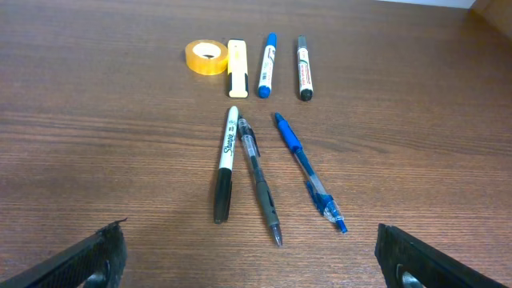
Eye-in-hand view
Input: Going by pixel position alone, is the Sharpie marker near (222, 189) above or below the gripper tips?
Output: The Sharpie marker near (222, 189) appears above the gripper tips in the photo.
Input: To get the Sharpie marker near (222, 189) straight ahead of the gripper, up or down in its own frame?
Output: To aim directly at the Sharpie marker near (222, 189), the end effector must shift, in its own frame, down.
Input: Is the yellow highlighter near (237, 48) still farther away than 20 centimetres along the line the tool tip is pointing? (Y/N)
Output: Y
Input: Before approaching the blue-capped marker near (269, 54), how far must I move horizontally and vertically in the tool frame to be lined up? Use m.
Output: It's 0.019 metres right and 0.034 metres up in the gripper's frame.
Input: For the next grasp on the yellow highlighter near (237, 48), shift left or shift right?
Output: Left.
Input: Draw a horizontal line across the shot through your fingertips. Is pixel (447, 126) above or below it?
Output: Pixel (447, 126) appears above the fingertips in the shot.
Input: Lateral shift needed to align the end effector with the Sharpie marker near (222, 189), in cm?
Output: Approximately 2.8 centimetres left.
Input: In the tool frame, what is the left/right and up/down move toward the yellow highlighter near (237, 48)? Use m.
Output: The in-plane displacement from the gripper axis to the yellow highlighter near (237, 48) amounts to 0.025 metres left and 0.042 metres up.
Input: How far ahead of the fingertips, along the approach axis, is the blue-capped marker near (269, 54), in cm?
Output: Around 30.2 centimetres to go.
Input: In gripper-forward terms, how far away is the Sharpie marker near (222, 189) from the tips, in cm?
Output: 11.7 centimetres more.
